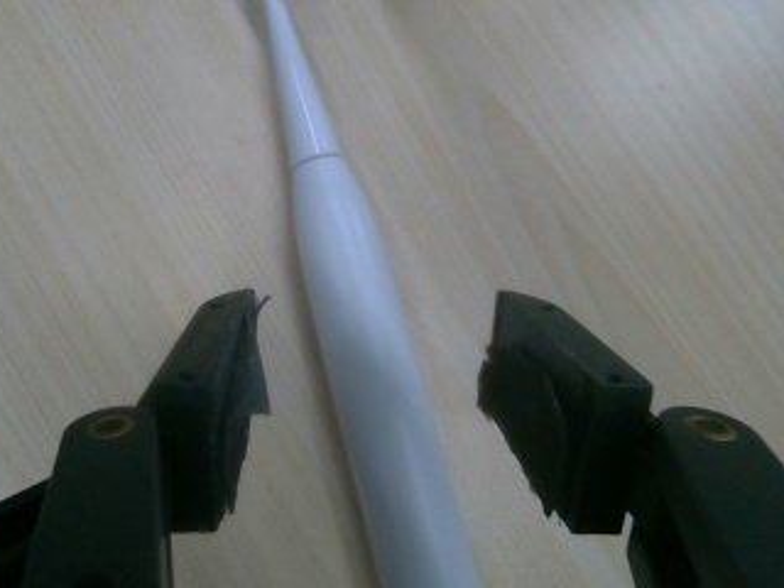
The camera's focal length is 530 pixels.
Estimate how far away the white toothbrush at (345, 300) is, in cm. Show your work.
Real size ≈ 2.4 cm
Opposite edges: (312, 310), (395, 287)
Size in the image = √((395 − 312)² + (310 − 287)²) = 86 px
Depth = focal length × real size / size in the image = 530 × 2.4 / 86 = 14.8 cm
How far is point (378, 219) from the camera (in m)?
0.172
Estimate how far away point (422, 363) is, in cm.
16.6
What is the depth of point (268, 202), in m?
0.167
